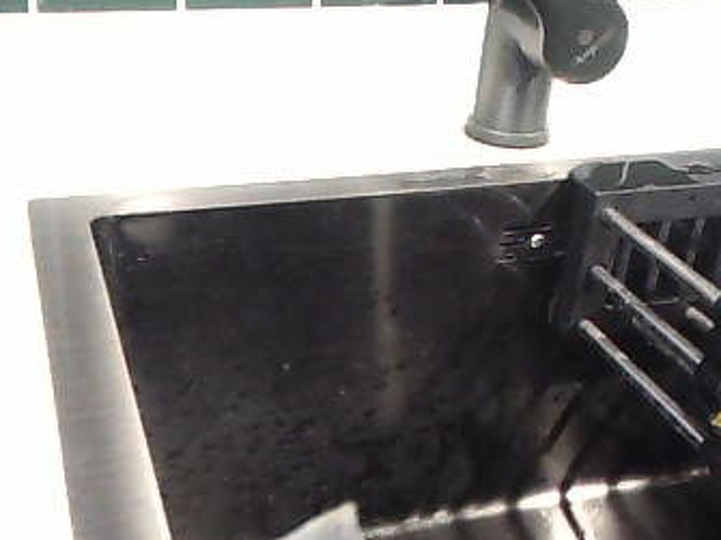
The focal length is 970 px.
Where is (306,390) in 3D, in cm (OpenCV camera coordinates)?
(-2.7, 6.1, 49.2)

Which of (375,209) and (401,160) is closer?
(375,209)

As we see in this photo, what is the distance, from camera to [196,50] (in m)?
0.54

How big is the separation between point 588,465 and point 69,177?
33.9cm

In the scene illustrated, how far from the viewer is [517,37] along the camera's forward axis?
489 mm

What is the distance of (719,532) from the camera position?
0.57 m

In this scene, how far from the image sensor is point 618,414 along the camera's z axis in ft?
1.87

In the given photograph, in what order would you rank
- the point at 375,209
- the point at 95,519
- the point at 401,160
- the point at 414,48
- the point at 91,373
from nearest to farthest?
the point at 95,519
the point at 91,373
the point at 375,209
the point at 401,160
the point at 414,48

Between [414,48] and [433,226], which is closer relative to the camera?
[433,226]

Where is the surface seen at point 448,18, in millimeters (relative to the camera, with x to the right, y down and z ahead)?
(51, -147, 571)

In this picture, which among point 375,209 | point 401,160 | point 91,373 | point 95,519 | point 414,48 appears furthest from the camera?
point 414,48

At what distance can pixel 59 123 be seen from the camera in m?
0.52

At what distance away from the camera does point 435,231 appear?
47.6cm

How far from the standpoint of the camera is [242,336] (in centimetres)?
46.5

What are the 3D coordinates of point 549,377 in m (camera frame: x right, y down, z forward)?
(0.104, 0.059, 0.542)

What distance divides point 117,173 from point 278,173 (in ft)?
0.26

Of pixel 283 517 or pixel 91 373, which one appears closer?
pixel 91 373

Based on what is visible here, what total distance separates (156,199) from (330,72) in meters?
0.17

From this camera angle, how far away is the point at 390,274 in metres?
0.48

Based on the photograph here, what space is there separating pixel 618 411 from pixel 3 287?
36.0cm

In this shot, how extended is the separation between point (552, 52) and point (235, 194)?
0.16 m

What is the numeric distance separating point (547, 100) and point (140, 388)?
0.26m

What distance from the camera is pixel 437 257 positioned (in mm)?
483
